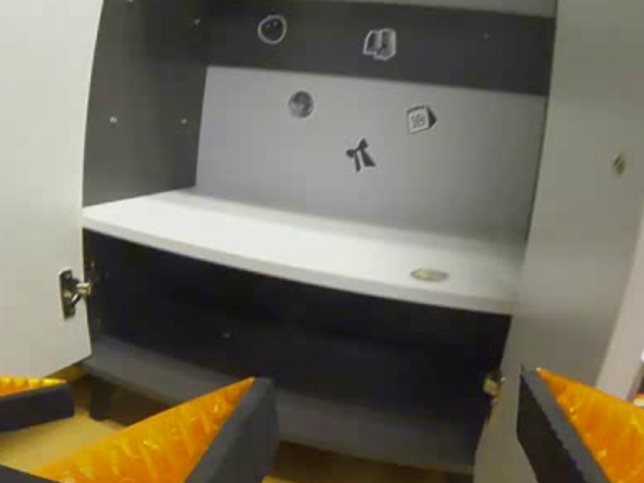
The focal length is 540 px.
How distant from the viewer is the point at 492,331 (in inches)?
29.23

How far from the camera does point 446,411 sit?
61.7 centimetres

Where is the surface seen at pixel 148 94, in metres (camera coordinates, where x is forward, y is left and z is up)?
(0.617, 0.225, 0.202)

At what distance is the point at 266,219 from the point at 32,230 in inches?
11.04

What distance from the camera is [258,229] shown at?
0.593m

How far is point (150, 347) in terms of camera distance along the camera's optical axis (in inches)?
26.81

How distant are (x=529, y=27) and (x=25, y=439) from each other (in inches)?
36.83

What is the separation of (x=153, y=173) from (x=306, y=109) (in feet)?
0.766

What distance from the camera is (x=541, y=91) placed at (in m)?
0.599

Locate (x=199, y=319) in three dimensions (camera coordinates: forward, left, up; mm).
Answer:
(785, 188, -140)

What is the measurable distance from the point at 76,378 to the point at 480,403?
1.935ft

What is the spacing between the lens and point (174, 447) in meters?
0.117

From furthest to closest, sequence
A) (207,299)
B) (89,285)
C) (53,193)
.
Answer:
1. (207,299)
2. (89,285)
3. (53,193)

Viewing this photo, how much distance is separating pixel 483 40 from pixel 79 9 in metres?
0.492

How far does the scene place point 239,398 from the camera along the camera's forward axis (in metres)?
0.146

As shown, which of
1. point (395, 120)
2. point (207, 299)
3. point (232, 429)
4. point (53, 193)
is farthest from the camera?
point (207, 299)

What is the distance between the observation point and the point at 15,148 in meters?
0.438

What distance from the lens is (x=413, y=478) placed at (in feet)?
2.050

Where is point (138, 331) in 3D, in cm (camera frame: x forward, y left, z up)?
(71.4, 26.2, -15.3)

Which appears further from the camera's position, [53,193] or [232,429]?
[53,193]

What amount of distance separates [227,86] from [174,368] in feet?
1.484

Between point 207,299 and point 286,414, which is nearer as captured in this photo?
point 286,414
